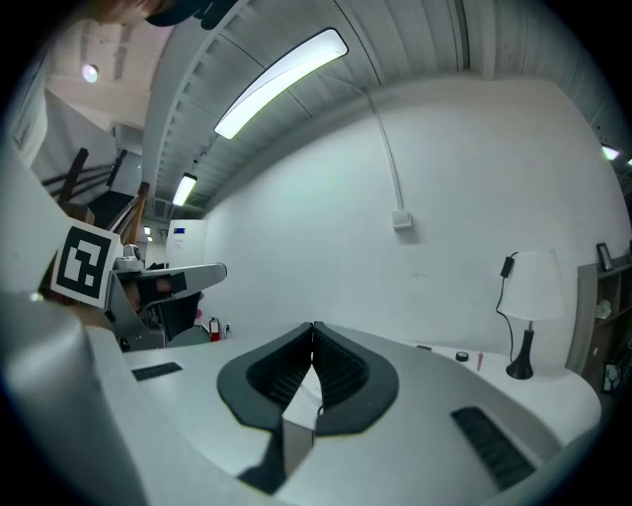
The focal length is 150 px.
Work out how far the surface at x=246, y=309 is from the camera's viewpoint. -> 1.35 meters from the camera.
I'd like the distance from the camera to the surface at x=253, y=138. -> Estimated at 1.65 meters.
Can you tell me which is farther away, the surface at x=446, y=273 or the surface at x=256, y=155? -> That's the surface at x=256, y=155.
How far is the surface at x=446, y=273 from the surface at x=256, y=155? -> Best guess: 2.54 meters.
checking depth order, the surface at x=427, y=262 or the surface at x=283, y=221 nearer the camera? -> the surface at x=427, y=262
